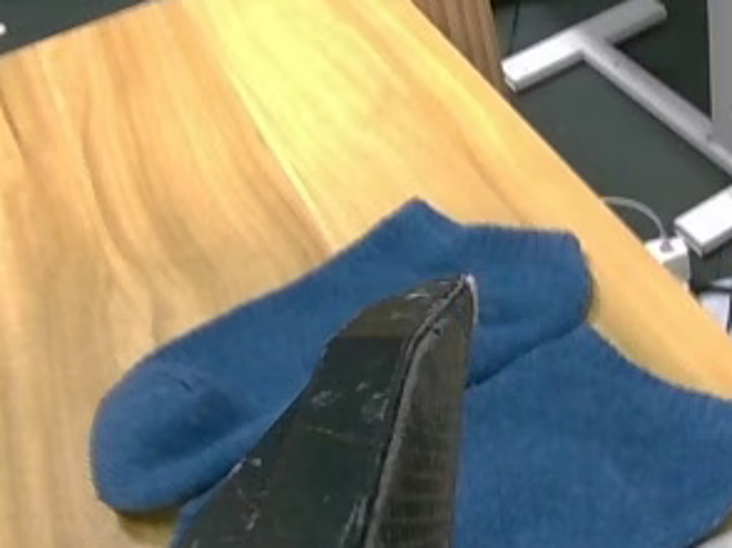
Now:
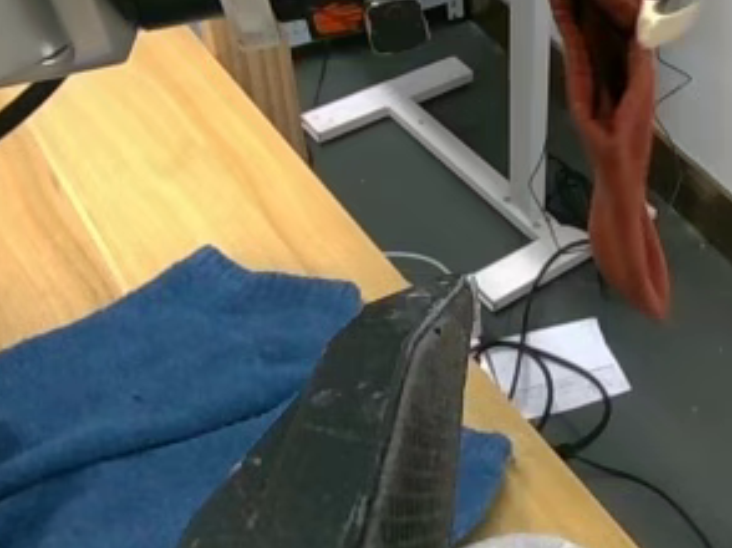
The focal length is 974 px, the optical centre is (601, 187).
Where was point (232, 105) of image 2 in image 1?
[431, 49]
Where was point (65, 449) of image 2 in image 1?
hidden
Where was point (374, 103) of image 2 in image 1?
[568, 47]
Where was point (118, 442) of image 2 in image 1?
hidden
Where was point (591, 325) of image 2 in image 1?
out of view
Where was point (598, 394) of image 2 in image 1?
out of view
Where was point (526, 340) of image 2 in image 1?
out of view
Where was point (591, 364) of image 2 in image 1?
out of view
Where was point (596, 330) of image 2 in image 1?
out of view
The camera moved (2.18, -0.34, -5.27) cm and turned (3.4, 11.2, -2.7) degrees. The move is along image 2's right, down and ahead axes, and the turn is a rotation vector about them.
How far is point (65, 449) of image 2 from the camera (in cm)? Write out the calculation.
Match in image 1: hidden, so can't triangulate
Depth ≈ 34.7 cm
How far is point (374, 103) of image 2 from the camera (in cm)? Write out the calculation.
Match in image 1: (568, 47)
Lens distortion: small
With the camera's turn undone = (568, 47) rotated by (-3.4, -11.2, 2.7) degrees = (380, 97)
Disparity in x = 380 − 374 = 6 px, too small to triangulate
Depth ≈ 147.3 cm
